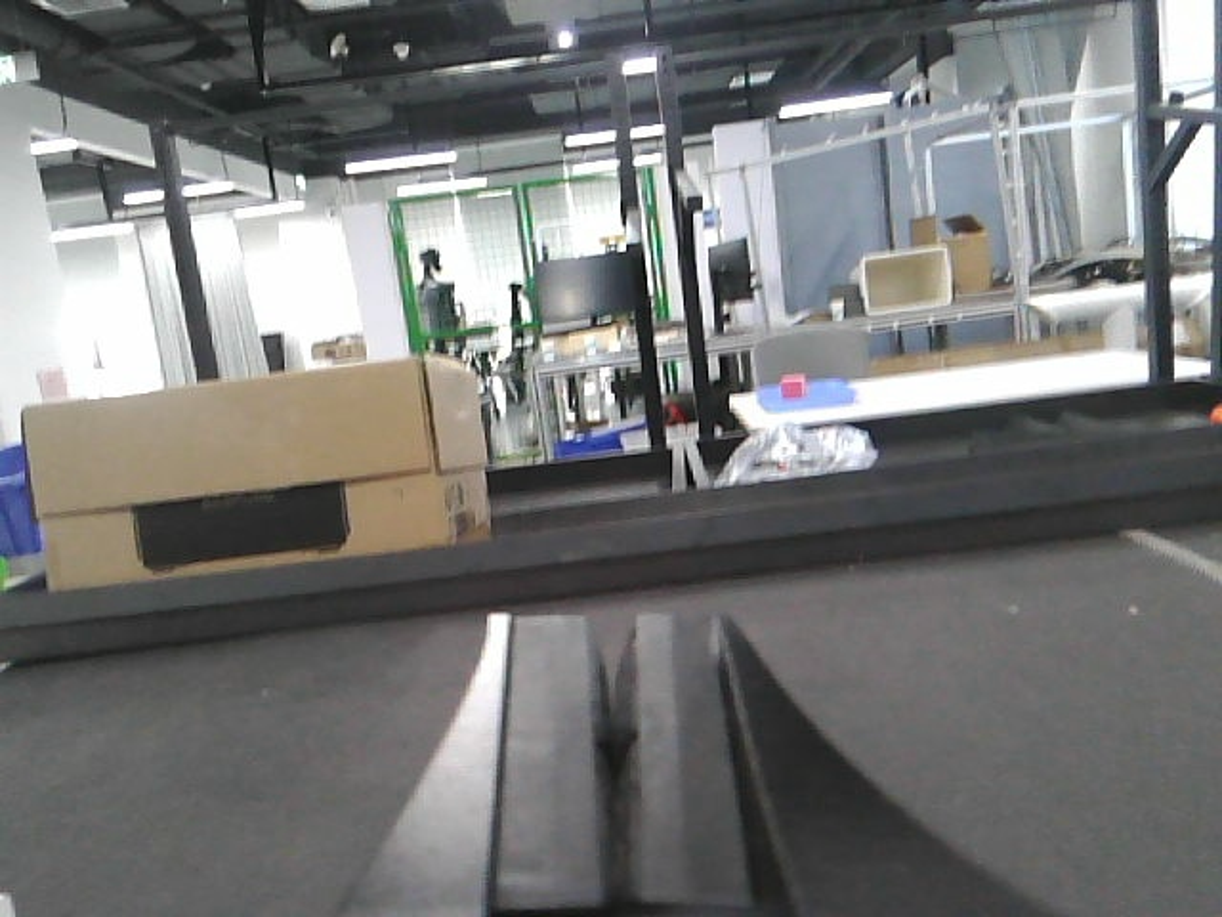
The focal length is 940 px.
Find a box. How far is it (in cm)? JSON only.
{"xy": [346, 459], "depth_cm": 110.2}
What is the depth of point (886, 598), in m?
0.936
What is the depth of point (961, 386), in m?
2.436
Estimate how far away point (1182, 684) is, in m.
0.691
